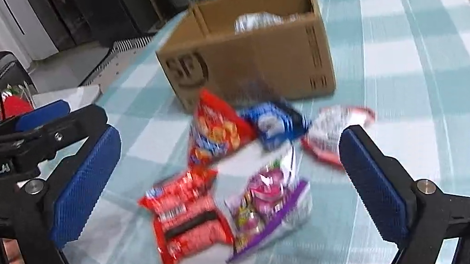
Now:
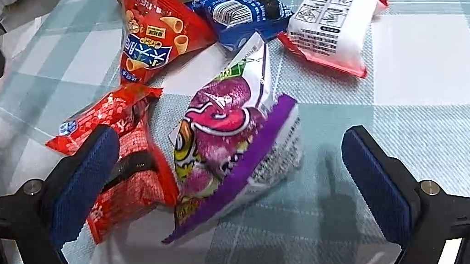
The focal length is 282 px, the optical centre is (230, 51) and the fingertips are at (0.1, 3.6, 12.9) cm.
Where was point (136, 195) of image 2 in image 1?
[207, 235]
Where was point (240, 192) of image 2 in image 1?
[277, 228]
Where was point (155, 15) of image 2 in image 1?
[218, 121]
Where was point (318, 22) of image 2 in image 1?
[327, 131]
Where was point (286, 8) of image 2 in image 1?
[306, 119]
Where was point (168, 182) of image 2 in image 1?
[226, 228]
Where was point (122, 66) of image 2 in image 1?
[192, 153]
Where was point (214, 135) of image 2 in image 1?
[263, 199]
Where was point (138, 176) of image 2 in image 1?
[209, 224]
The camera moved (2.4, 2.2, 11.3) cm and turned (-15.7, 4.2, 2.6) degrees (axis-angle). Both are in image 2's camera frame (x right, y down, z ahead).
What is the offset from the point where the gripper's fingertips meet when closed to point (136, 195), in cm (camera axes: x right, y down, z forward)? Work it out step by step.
In image 1: (207, 235)
Lens distortion: too large to triangulate
Depth by eye ≈ 14.7 cm
Right of the camera ≈ -5.6 cm
Down from the camera ≈ 8.7 cm
Offset = (right, down, depth) − fingertips = (-5.6, 8.7, 14.7) − (0.1, 3.6, 12.9) = (-5.7, 5.1, 1.8) cm
If I closed now, would that point be between the fingertips? no
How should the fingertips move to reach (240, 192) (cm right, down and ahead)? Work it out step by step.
In image 1: (277, 228)
Lens distortion: too large to triangulate
Depth by eye ≈ 11.6 cm
Right of the camera ≈ 0.5 cm
Down from the camera ≈ 6.4 cm
Offset = (right, down, depth) − fingertips = (0.5, 6.4, 11.6) − (0.1, 3.6, 12.9) = (0.4, 2.8, -1.3) cm
If I closed now, would that point be between the fingertips? no
